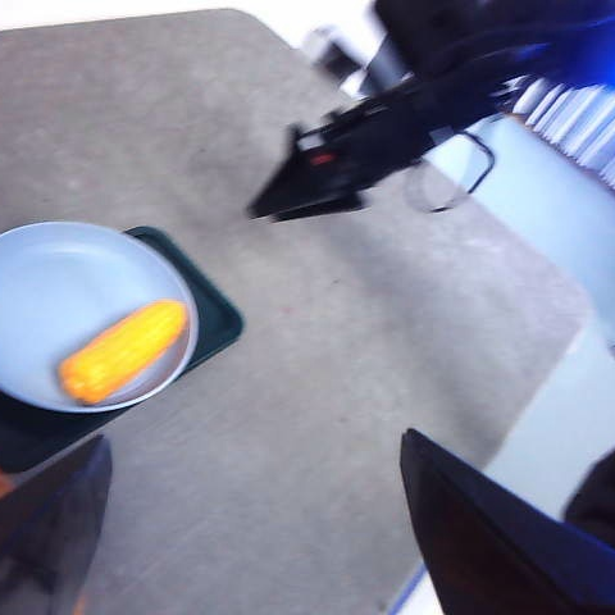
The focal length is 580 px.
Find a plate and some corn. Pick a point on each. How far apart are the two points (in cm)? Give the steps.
Plate: pixel (31, 288), depth ≈ 54.3 cm
Corn: pixel (123, 350), depth ≈ 50.3 cm
Difference in the image plane ≈ 10.9 cm
Depth difference = 54.3 − 50.3 = 4.0 cm
Total distance = √(difference in the image plane² + depth difference²) = √(10.9² + 4.0²) = 11.6 cm
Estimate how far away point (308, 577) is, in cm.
46.7
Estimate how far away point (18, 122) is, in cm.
68.3
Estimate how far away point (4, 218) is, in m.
0.59
